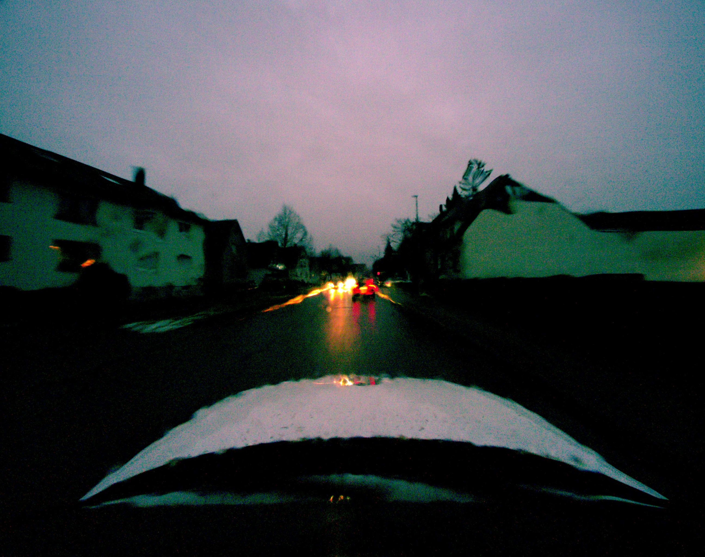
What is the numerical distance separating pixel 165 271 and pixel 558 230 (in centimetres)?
3132

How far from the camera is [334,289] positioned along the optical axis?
46.7m

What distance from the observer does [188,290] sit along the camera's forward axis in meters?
23.1

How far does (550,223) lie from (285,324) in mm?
22248

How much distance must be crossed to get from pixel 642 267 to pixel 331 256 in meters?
56.0

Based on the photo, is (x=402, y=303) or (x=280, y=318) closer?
(x=280, y=318)

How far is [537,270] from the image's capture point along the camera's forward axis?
21239mm

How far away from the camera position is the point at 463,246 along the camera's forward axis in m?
22.1

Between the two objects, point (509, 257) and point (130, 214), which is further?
point (509, 257)

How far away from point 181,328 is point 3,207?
12.2m

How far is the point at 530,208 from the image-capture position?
2135 cm

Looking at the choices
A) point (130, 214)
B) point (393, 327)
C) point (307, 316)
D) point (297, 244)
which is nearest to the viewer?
point (393, 327)

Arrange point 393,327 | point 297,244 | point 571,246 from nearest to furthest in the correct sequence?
point 393,327 < point 571,246 < point 297,244

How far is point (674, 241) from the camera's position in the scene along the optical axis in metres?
20.1

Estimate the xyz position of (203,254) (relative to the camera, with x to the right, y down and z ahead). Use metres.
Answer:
(-14.64, -2.07, 25.09)

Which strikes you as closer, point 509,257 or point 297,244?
point 509,257

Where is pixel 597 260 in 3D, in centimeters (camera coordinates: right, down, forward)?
(1888, -127, 2071)

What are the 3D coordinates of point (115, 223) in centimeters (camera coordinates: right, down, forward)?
(-1580, -346, 1721)

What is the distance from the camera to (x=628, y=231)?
20397 mm

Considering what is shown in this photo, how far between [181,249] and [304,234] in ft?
41.7

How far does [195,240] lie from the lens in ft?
79.4

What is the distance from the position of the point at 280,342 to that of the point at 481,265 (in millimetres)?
19555

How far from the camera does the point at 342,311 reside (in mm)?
12284
